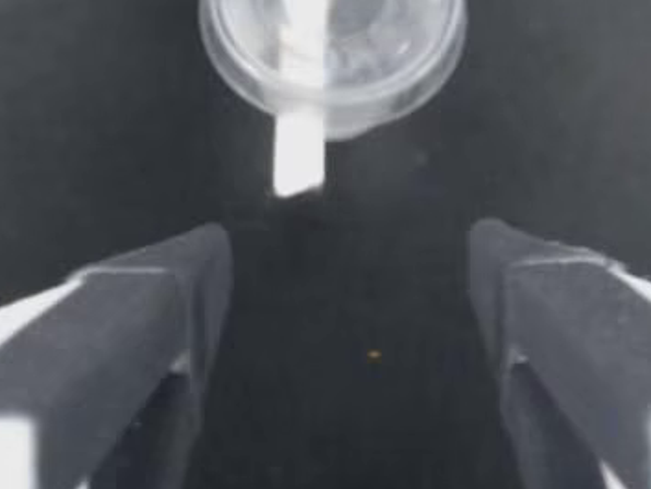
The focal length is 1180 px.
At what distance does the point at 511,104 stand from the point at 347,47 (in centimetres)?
4.6

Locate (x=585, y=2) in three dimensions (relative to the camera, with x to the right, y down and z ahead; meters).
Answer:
(0.053, -0.049, 0.237)

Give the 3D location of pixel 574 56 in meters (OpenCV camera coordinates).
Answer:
(0.050, -0.038, 0.233)

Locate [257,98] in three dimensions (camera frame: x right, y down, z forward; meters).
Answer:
(-0.012, -0.025, 0.201)

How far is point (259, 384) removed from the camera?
0.693ft

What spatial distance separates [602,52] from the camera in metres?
0.233

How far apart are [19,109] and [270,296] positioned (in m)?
0.061

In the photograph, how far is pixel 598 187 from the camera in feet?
0.735

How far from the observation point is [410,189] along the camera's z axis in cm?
22.4

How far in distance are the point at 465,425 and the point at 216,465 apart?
44mm

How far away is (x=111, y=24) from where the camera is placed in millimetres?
233

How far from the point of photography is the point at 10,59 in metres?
0.231

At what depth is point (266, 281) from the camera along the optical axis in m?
0.217

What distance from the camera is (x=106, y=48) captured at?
0.232 m

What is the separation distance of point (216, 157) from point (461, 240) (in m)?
0.049

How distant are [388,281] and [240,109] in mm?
44

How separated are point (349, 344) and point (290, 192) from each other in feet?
0.102

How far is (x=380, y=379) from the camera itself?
0.695 feet
